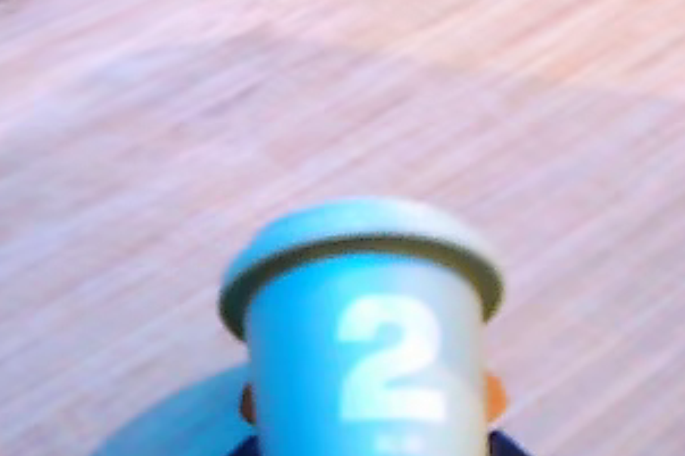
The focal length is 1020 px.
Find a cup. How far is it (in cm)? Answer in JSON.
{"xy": [361, 300], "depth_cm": 11.1}
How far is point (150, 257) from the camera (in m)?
0.163
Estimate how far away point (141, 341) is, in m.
0.153
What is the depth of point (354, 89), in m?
0.188
